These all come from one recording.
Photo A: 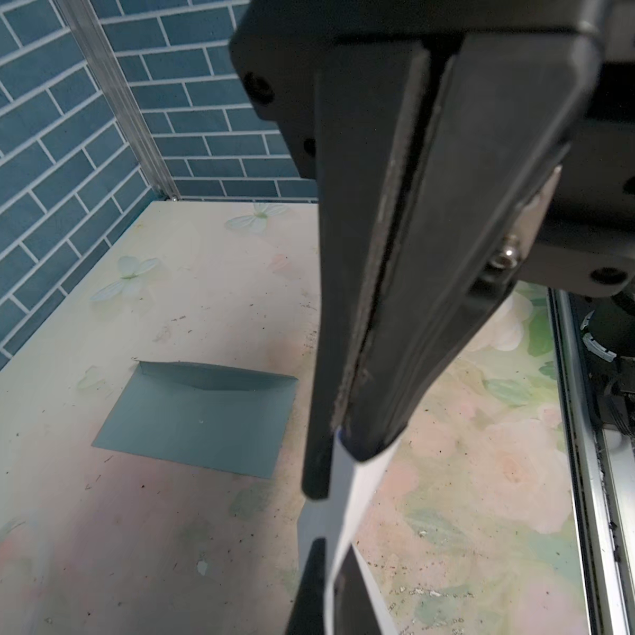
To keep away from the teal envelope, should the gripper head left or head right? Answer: Right.
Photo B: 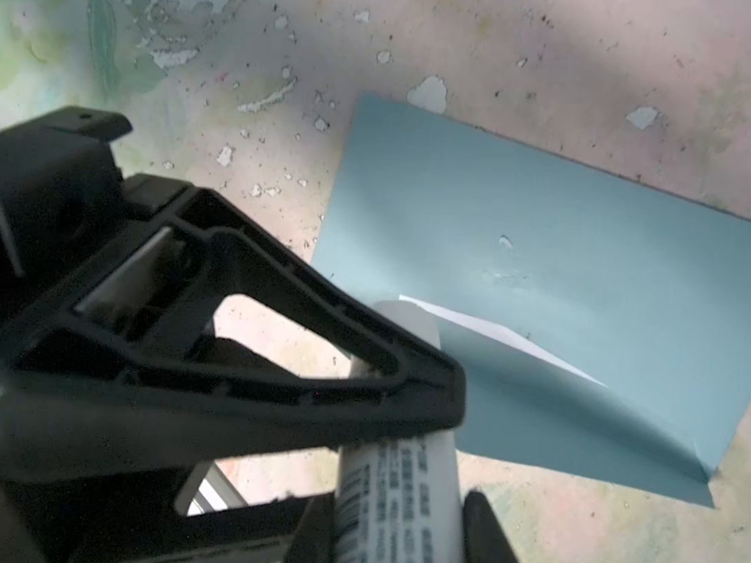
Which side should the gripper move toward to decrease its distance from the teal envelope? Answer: Right.
